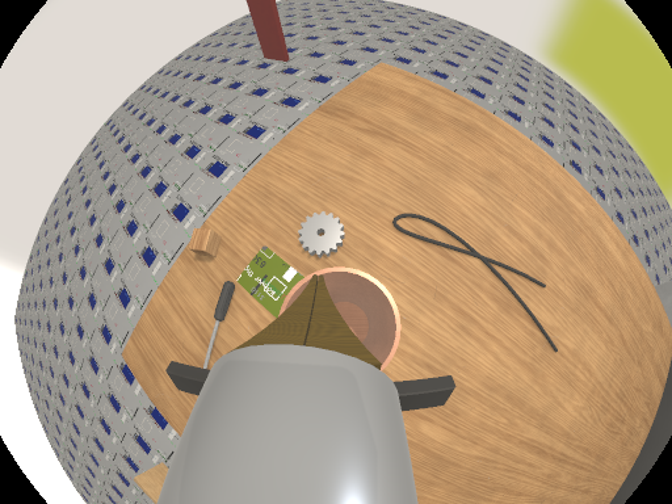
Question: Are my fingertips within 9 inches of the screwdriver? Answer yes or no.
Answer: yes

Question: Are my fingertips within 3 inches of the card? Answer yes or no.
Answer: no

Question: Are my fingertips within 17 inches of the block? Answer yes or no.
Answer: yes

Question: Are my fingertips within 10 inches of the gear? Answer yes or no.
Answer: yes

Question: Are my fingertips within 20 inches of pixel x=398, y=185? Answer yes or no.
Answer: yes

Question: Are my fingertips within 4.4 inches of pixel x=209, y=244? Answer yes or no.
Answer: no

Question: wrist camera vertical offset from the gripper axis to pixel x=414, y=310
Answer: down by 3.1 inches

